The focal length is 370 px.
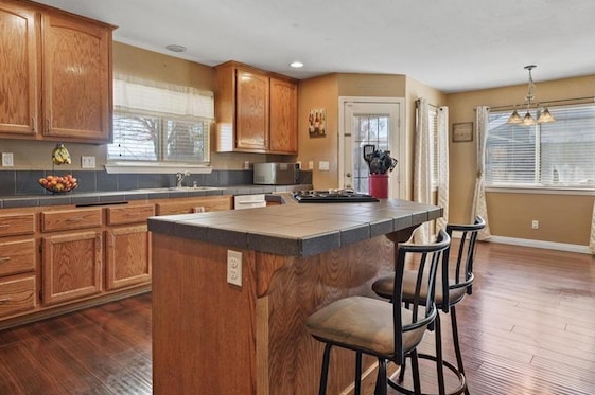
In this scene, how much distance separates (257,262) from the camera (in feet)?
4.01

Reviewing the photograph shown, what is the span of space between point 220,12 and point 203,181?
2098 millimetres

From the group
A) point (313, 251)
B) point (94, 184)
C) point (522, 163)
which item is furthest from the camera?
point (522, 163)

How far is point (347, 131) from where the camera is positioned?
5.00 metres

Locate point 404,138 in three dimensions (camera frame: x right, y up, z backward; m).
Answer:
(1.49, 0.83, -5.10)

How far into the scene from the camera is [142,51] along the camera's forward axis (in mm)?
4006

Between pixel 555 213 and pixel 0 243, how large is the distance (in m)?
6.45

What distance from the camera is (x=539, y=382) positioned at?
200cm

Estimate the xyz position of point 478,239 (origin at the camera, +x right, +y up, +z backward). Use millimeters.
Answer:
(2965, -691, -6001)

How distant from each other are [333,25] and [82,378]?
329 cm

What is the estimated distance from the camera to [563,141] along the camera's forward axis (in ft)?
17.4

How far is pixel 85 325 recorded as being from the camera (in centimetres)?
281

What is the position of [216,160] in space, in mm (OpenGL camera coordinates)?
(-1039, 481, -4791)

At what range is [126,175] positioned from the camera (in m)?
3.89

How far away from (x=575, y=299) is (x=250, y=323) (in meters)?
3.36

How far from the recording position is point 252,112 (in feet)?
15.6

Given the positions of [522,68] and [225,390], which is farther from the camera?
[522,68]

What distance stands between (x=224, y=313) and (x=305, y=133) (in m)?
4.20

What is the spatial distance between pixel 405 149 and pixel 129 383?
4.28 metres

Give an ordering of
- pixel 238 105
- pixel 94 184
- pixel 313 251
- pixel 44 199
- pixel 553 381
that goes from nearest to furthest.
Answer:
pixel 313 251 → pixel 553 381 → pixel 44 199 → pixel 94 184 → pixel 238 105

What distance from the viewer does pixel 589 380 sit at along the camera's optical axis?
6.62ft

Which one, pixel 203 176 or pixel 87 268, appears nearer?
pixel 87 268

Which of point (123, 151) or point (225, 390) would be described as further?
point (123, 151)
